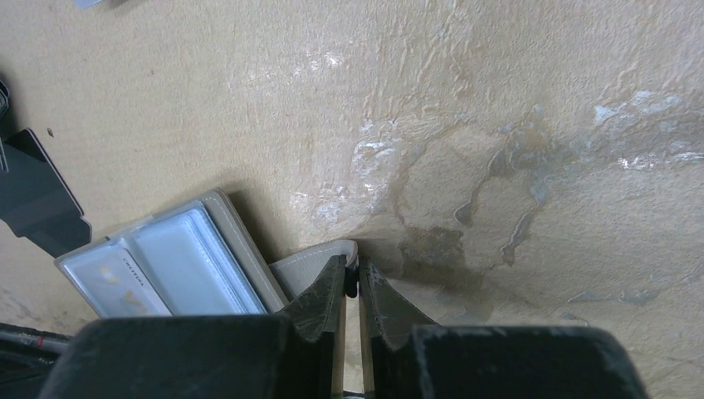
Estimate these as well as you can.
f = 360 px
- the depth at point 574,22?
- About 9.5 centimeters.
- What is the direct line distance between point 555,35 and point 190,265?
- About 16.6 centimeters.
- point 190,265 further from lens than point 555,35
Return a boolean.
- True
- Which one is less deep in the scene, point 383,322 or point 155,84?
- Point 383,322.
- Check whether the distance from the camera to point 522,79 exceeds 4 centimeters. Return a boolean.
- True
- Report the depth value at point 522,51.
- About 10.2 centimeters.
